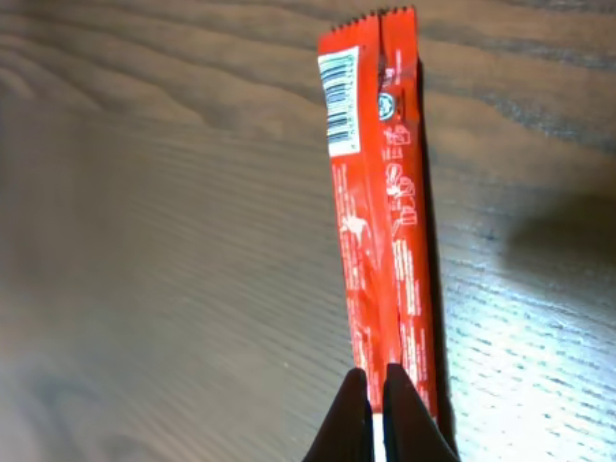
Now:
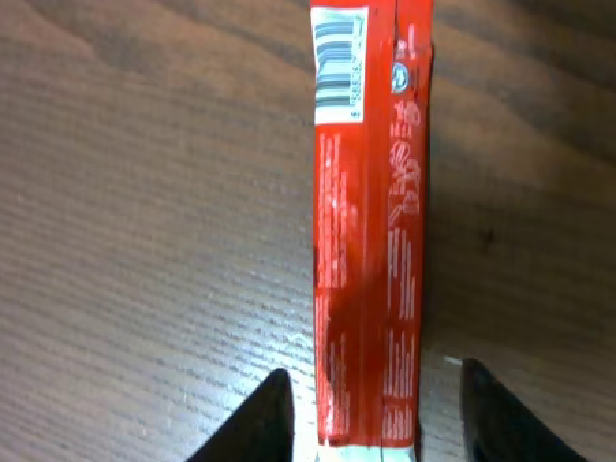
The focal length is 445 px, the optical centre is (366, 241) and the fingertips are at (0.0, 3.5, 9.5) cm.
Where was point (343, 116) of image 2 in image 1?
[346, 149]
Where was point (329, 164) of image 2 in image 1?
[341, 191]
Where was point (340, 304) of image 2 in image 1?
[362, 303]
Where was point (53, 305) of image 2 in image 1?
[213, 300]
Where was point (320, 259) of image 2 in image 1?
[345, 267]
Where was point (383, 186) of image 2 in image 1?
[383, 204]
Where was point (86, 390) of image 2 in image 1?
[239, 356]
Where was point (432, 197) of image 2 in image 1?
[435, 207]
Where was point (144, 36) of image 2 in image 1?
[227, 101]
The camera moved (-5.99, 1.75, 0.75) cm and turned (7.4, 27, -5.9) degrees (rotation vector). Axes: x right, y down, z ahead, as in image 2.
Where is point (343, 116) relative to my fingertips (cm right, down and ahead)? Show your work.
In image 1: (346, 149)
Lens distortion: small
With the camera's turn undone = (346, 149) rotated by (-7.4, -27, 5.9) degrees = (125, 186)
Parallax in x = 125 - 343 = -218 px
Pixels from centre = 125 - 366 = -241 px
Depth = (focal length × move right - pixels from centre × move ahead) / parallax = (445 × (-5.99) - (-241) × 0.75) / (-218) = (-2665.55 - (-180.75)) / (-218) = -2484.8 / (-218) = 11.4 cm
Right of the camera = (x - centre x) × depth / focal length = (343 - 366) × 11.4 / 445 = -0.6 cm
Down from the camera = (y - centre y) × depth / focal length = (116 - 241) × 11.4 / 445 = -3.2 cm
Offset = (right, down, depth) - fingertips = (-0.6, -3.2, 11.4) - (0.0, 3.5, 9.5) = (-0.6, -6.7, 1.9) cm
Between the fingers? no
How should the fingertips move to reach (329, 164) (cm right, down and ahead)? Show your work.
In image 1: (341, 191)
Lens distortion: small
With the camera's turn undone = (341, 191) rotated by (-7.4, -27, 5.9) degrees = (111, 232)
Parallax in x = 111 - 329 = -218 px
Pixels from centre = 111 - 366 = -255 px
Depth = (focal length × move right - pixels from centre × move ahead) / parallax = (445 × (-5.99) - (-255) × 0.75) / (-218) = (-2665.55 - (-191.25)) / (-218) = -2474.3 / (-218) = 11.4 cm
Right of the camera = (x - centre x) × depth / focal length = (329 - 366) × 11.4 / 445 = -0.9 cm
Down from the camera = (y - centre y) × depth / focal length = (164 - 241) × 11.4 / 445 = -2.0 cm
Offset = (right, down, depth) - fingertips = (-0.9, -2.0, 11.4) - (0.0, 3.5, 9.5) = (-0.9, -5.5, 1.9) cm
Between the fingers? no
